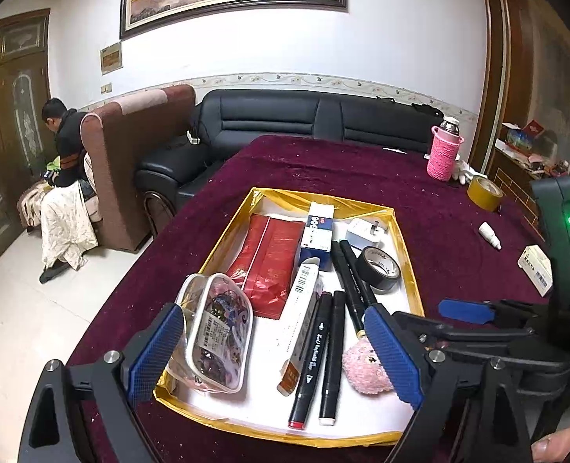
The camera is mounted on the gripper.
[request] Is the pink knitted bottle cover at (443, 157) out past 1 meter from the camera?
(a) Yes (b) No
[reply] (b) No
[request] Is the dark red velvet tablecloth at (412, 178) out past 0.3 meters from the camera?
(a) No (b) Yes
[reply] (b) Yes
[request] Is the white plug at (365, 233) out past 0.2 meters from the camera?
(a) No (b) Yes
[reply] (b) Yes
